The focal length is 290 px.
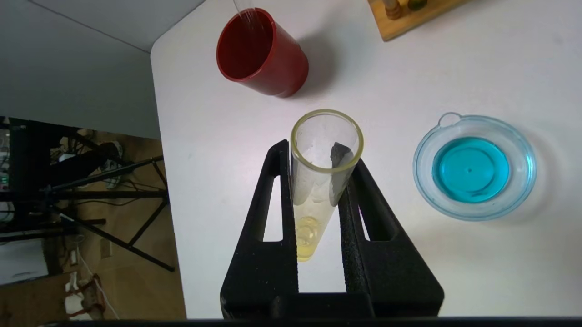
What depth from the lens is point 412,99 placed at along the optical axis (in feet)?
1.032

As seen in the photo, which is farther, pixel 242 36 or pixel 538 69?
pixel 242 36

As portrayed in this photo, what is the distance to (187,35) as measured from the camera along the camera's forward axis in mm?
513

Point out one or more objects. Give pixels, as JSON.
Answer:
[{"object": "yellow tube", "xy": [318, 181]}]

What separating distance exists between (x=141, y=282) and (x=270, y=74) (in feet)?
6.137

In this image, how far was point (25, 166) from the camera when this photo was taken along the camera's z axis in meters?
1.271

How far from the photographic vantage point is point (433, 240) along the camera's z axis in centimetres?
29.1

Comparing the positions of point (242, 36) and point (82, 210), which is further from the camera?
point (82, 210)

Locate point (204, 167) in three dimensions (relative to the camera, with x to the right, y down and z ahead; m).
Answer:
(-0.131, 0.010, 0.462)

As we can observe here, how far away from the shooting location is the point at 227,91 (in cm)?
45.3

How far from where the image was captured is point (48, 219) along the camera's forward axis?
2.239m

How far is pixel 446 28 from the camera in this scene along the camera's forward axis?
304 mm

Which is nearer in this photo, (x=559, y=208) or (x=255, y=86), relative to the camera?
(x=559, y=208)

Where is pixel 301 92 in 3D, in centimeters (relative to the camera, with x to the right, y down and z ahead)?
(1.7, -9.0, 38.5)

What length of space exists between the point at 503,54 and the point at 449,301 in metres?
0.242

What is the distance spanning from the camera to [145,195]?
60.24 inches

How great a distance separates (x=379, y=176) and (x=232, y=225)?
0.221 meters

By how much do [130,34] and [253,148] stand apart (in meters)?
0.335
